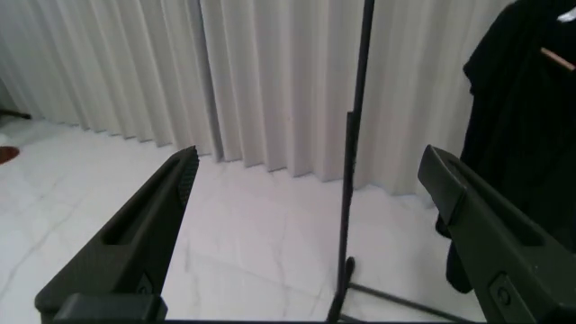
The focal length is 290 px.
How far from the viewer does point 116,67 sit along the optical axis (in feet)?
6.433

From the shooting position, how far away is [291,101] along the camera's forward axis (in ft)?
5.139

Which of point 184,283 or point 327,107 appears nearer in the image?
point 184,283

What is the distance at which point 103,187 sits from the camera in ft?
5.833

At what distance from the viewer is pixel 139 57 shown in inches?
72.99

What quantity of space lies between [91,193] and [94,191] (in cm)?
1.9

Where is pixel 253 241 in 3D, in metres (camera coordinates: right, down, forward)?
(-0.155, 0.364, 1.363)

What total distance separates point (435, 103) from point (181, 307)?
4.505ft

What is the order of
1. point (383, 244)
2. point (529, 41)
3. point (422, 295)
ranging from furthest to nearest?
point (383, 244), point (422, 295), point (529, 41)

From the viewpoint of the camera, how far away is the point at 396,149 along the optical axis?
1499 mm

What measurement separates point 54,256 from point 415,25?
1.912 meters

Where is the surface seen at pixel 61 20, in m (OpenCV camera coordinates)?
(-1.528, -0.973, 1.965)

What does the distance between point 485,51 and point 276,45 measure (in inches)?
40.91

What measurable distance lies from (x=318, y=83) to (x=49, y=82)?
7.642ft

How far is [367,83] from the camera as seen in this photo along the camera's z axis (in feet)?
4.577

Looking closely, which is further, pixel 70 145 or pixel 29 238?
pixel 70 145

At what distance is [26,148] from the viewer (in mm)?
2248

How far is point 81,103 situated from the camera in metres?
2.339

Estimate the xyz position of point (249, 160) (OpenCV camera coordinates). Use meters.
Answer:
(-0.238, -0.018, 1.897)

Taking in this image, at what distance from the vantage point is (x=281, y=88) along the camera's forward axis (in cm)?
159.3

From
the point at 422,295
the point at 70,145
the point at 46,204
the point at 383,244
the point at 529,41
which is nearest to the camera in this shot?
the point at 529,41

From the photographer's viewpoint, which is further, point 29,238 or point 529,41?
point 29,238

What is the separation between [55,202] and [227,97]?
1.175 meters
